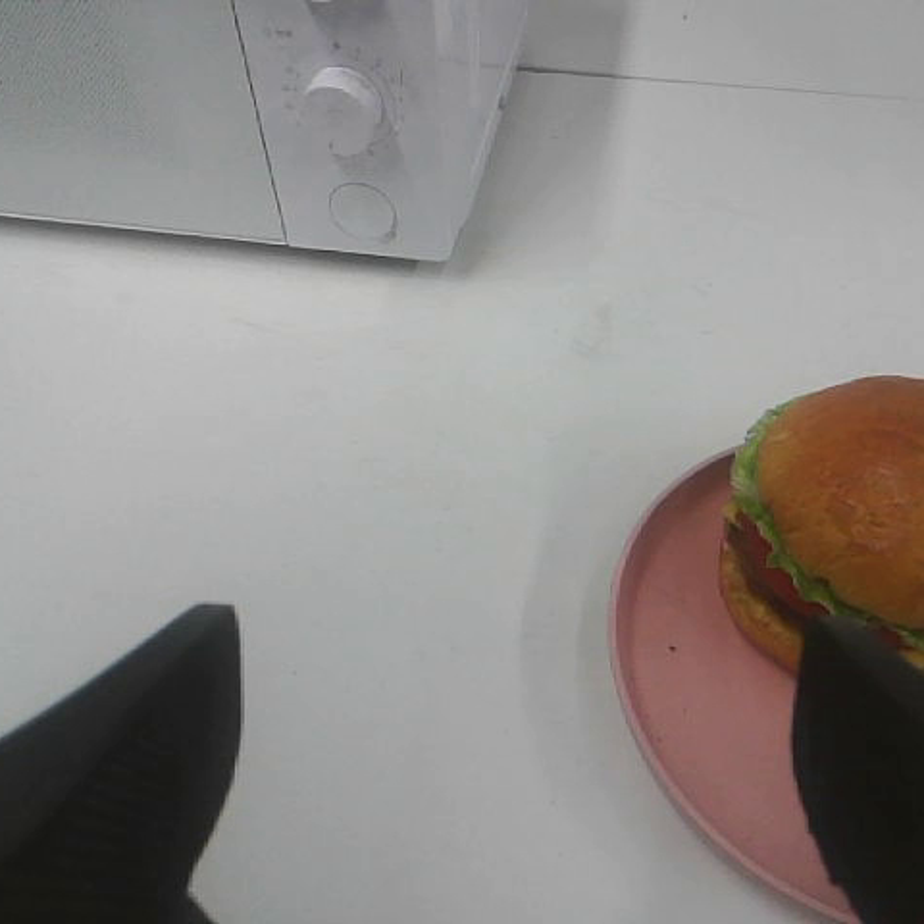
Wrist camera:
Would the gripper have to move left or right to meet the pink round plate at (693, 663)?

right

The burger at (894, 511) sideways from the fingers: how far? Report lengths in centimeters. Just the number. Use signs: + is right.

+11.5

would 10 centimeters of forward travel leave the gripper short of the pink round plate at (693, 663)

yep

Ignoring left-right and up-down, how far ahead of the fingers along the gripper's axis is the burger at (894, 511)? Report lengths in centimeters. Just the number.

16.3

